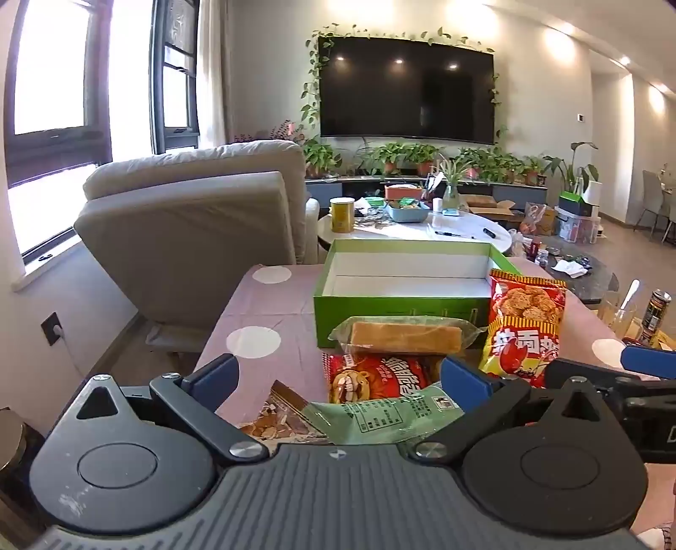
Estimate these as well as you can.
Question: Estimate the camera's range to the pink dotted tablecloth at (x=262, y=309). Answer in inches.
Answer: 18 in

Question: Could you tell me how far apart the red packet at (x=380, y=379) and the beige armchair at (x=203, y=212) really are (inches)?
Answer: 19 in

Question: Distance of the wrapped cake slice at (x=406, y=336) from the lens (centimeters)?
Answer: 28 cm

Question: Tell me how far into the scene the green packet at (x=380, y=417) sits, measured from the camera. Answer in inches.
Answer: 8 in

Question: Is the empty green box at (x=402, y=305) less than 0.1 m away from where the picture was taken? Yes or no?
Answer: No

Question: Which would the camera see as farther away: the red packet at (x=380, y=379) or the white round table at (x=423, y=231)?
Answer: The white round table

